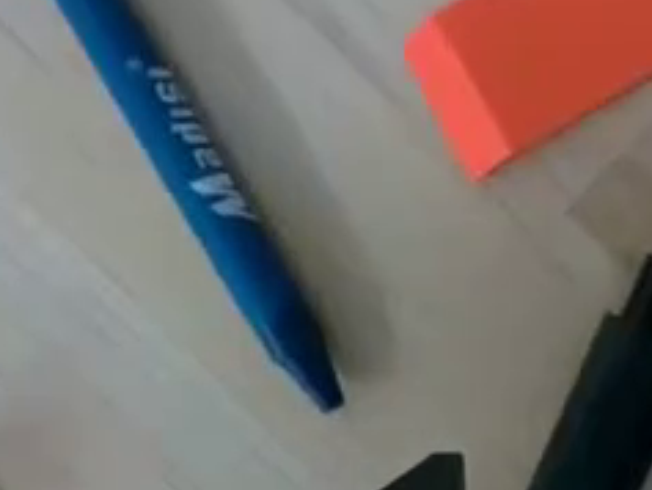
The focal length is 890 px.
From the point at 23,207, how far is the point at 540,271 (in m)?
0.07

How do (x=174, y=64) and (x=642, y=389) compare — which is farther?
(x=174, y=64)

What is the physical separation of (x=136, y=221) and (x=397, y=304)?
0.04 m

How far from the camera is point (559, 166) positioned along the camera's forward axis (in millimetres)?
115

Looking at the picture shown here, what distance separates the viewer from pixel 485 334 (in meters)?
0.12

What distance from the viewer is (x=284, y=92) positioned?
12.6 centimetres

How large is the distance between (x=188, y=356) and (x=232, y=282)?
0.01 m

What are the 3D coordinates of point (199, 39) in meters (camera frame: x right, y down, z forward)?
(-0.016, -0.027, 0.130)

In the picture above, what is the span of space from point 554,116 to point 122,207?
6.1 cm

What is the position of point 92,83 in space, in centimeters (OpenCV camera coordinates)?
(-3.0, -2.1, 13.4)

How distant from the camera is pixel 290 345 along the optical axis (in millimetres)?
121

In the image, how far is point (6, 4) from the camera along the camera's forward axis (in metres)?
0.14

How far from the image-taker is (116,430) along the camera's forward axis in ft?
0.44

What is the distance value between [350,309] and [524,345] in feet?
0.08

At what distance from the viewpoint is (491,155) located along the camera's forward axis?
0.12 metres

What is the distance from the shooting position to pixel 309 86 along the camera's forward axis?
0.12 meters

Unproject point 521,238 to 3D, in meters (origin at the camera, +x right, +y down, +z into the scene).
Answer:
(0.026, -0.001, 0.117)

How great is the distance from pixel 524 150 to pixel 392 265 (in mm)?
23

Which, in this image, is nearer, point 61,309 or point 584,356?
point 584,356

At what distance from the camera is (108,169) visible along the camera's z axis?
0.439ft
